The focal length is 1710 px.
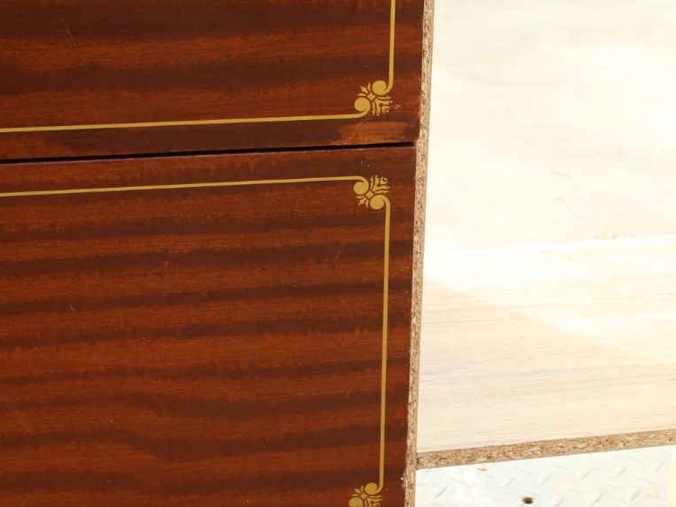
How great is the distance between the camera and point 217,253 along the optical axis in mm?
1317

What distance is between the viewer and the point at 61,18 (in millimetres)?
1226

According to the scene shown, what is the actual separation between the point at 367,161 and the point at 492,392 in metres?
0.36

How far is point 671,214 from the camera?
3.05m

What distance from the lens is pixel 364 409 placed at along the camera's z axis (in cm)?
139

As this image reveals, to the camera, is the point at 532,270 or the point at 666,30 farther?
the point at 666,30

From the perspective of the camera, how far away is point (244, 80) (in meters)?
1.27

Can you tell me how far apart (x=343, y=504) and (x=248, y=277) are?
0.23m

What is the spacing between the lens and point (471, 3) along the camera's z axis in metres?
4.27

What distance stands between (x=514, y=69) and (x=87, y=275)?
8.36ft

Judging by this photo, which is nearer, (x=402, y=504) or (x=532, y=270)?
(x=402, y=504)

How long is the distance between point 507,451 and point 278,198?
343mm

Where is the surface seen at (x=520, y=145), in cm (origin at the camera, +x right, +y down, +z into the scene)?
(36, -21, 334)

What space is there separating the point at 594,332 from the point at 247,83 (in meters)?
0.57

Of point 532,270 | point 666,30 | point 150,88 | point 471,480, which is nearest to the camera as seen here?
point 150,88

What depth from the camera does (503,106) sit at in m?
3.53

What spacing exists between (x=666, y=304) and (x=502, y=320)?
0.18 m

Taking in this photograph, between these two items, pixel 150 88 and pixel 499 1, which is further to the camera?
pixel 499 1

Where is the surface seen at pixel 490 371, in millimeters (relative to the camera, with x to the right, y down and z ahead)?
(144, 112, 1617)

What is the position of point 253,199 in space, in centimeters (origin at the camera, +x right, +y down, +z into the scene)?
(-6, -4, 130)

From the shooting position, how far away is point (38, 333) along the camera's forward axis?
132 cm

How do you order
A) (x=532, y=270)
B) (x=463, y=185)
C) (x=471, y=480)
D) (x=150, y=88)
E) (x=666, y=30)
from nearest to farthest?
1. (x=150, y=88)
2. (x=532, y=270)
3. (x=471, y=480)
4. (x=463, y=185)
5. (x=666, y=30)

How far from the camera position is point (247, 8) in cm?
124
